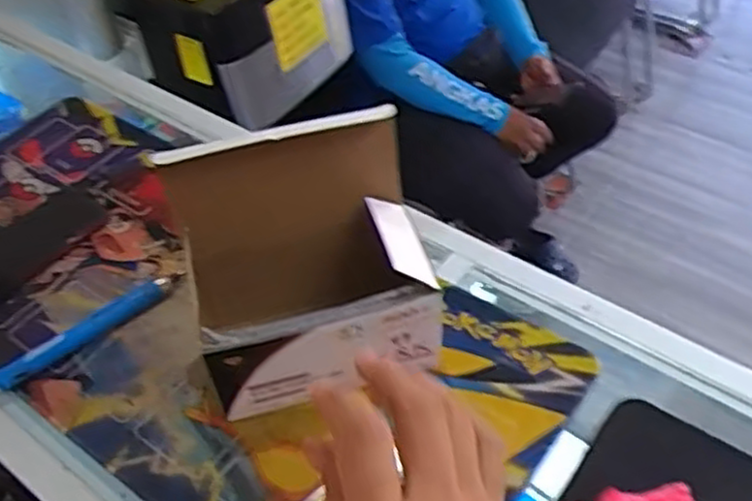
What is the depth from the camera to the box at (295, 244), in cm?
56.1
